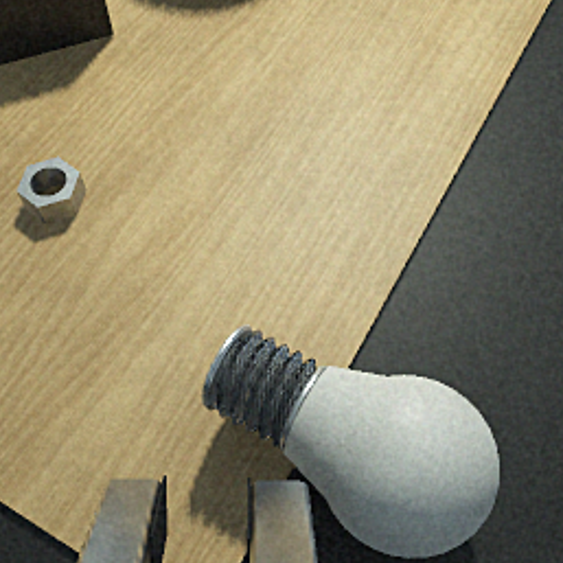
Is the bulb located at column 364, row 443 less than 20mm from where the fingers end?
No
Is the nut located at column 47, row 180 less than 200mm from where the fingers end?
Yes
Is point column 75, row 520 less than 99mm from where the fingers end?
Yes
